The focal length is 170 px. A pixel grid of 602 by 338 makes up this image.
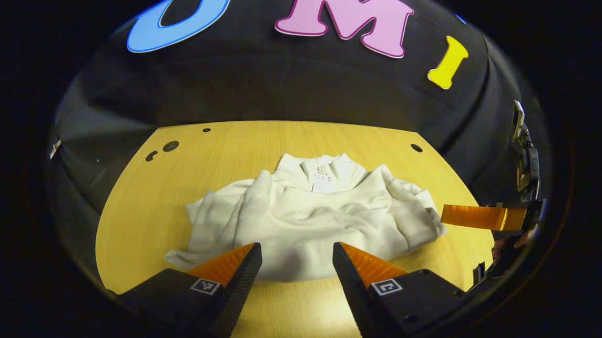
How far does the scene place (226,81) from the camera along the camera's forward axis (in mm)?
368

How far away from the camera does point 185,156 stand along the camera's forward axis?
0.373 m

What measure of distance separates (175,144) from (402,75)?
722 mm

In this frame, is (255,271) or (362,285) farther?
(255,271)

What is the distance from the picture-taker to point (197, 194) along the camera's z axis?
0.967ft

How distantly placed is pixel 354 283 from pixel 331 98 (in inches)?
19.92

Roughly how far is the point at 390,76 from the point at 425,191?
0.373 m

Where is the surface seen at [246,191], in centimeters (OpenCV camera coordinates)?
(-10.1, 4.7, 30.2)

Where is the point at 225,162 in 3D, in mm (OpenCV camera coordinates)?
(-180, -17, 373)

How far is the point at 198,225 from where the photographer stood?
8.90 inches

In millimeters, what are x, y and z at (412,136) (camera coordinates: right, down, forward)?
(484, -160, 600)

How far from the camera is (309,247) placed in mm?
221

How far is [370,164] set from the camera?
1.382 ft

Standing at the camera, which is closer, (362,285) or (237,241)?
(362,285)

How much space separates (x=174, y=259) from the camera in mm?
165

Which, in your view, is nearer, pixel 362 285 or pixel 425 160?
pixel 362 285

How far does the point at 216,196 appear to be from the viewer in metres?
0.273

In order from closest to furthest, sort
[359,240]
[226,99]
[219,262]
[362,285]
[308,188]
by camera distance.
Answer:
[362,285]
[219,262]
[359,240]
[308,188]
[226,99]

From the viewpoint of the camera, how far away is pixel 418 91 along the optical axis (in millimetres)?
405

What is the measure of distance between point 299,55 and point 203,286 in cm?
47.5

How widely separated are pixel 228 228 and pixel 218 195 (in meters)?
0.086

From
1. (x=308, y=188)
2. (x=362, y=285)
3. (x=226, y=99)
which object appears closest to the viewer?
(x=362, y=285)

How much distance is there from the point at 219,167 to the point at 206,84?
275mm
